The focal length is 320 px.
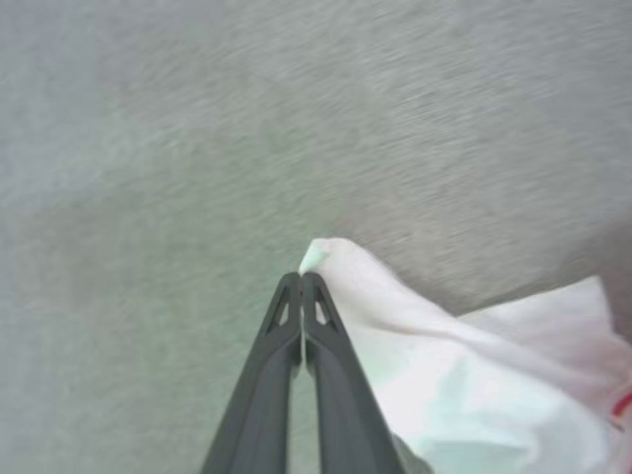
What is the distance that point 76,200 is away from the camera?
152 millimetres

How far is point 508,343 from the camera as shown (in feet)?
0.41

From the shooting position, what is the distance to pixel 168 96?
0.463 feet

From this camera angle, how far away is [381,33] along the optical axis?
0.410ft

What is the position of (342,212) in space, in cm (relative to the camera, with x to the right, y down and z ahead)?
(1.0, -1.0, 13.1)

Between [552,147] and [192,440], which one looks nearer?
[552,147]

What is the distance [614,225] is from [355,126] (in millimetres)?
103

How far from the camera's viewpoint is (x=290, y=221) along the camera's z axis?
0.442 ft

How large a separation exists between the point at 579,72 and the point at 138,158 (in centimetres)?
18.5

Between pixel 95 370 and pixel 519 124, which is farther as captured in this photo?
pixel 95 370

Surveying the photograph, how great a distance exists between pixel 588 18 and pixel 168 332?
0.22 m

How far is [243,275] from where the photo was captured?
0.459 ft

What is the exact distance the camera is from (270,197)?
0.444 ft

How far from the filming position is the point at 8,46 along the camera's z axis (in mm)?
156

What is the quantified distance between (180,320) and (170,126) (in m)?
0.09

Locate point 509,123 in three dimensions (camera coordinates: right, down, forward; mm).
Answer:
(73, -43, 119)

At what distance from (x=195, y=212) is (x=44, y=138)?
9.4 cm

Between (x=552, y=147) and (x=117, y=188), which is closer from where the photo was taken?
(x=552, y=147)

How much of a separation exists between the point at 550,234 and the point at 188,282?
0.15 m

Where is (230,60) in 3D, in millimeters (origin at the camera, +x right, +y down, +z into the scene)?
(-37, -77, 136)

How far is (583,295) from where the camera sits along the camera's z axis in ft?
0.39
